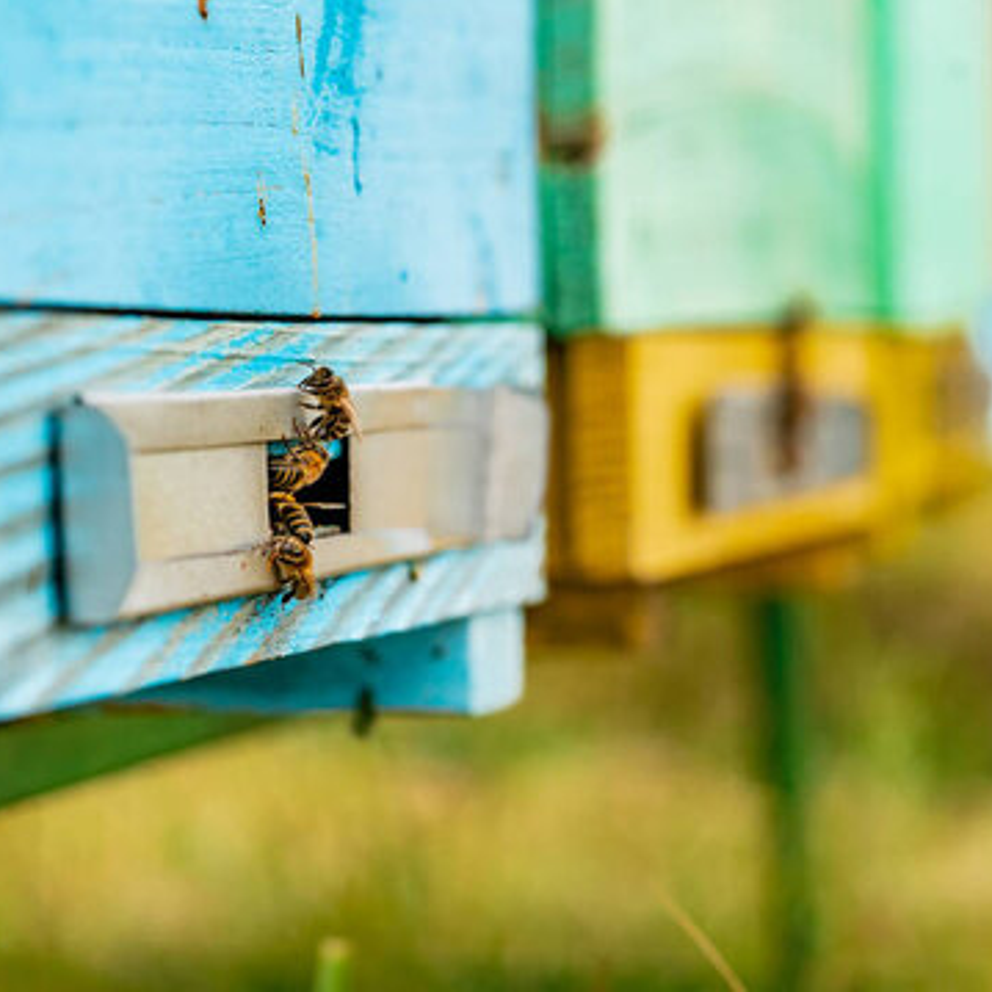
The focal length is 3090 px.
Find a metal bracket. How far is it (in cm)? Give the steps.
Location: (214, 490)
Endpoints: (64, 518), (545, 451)
Apparent size = sqrt((545 - 64)^2 + (518 - 451)^2) = 486 px
Real size ≈ 10.6 cm
Depth = focal length * real size / apparent size = 3090 * 10.6 / 486 = 67.4 cm
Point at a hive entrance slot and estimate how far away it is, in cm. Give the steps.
Location: (324, 493)
Endpoints: (319, 537), (332, 443)
Apparent size = sqrt((332 - 319)^2 + (537 - 443)^2) = 95 px
Real size ≈ 2.2 cm
Depth = focal length * real size / apparent size = 3090 * 2.2 / 95 = 71.6 cm
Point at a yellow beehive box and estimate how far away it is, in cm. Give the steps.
Location: (711, 449)
Endpoints: (554, 484), (877, 413)
Apparent size = sqrt((877 - 554)^2 + (484 - 413)^2) = 331 px
Real size ≈ 11.0 cm
Depth = focal length * real size / apparent size = 3090 * 11.0 / 331 = 102.7 cm
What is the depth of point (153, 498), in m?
0.64
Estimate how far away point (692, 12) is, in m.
1.01
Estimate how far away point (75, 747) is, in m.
0.92
